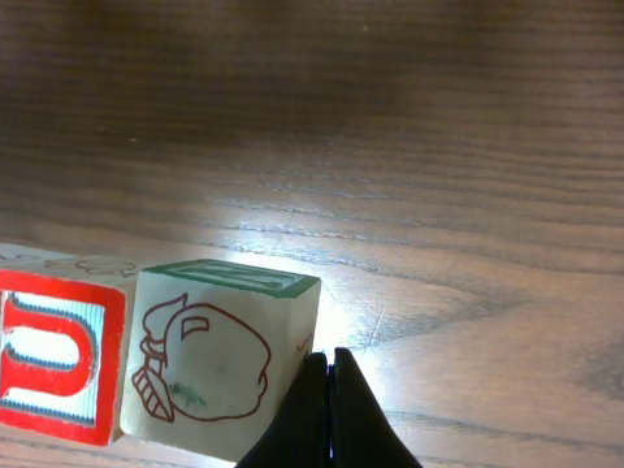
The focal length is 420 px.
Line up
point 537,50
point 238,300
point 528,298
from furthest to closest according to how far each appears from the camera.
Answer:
point 528,298 > point 537,50 > point 238,300

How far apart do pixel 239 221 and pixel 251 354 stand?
10.6cm

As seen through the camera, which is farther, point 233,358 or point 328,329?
point 328,329

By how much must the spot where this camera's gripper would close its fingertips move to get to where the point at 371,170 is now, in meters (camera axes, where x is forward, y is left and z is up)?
(0.068, -0.022, 0.059)

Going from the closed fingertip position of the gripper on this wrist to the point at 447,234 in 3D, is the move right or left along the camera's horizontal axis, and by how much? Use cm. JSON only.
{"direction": "right", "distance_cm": 5.3}

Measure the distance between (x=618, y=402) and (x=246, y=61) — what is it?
0.209 meters

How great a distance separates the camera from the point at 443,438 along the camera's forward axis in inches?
7.28

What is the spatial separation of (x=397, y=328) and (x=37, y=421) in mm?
132

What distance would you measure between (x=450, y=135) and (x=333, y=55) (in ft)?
0.174

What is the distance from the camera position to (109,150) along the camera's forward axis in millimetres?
167

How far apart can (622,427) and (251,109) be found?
0.680ft

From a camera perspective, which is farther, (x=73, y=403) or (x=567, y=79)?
(x=567, y=79)

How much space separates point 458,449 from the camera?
0.608 ft

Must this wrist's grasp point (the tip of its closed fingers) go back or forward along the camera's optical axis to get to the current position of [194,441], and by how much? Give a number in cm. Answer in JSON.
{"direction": "back", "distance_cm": 2.3}

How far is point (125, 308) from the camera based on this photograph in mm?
73

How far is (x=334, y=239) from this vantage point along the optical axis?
0.170 meters

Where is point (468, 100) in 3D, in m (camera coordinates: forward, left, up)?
(0.155, -0.058, 0.050)

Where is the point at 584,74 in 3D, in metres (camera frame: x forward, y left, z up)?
(0.151, -0.099, 0.058)

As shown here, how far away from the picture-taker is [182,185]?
0.168 m

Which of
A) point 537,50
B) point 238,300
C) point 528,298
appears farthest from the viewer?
point 528,298

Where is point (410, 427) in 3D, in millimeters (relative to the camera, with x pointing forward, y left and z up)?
(185, -43, -85)

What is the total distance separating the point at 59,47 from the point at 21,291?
12.4cm

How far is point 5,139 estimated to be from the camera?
6.65 inches

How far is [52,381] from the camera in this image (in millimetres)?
77

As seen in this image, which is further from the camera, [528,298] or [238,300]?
[528,298]

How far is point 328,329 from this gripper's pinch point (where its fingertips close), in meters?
0.084

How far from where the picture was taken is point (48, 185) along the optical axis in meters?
0.172
